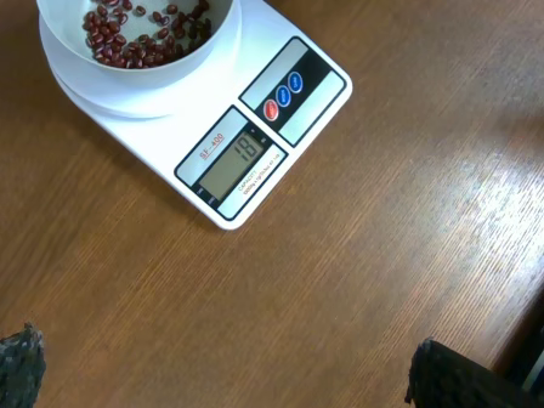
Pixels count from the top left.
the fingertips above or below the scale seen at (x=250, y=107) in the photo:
below
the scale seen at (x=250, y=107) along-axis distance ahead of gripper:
9.0 inches
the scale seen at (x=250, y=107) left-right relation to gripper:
right
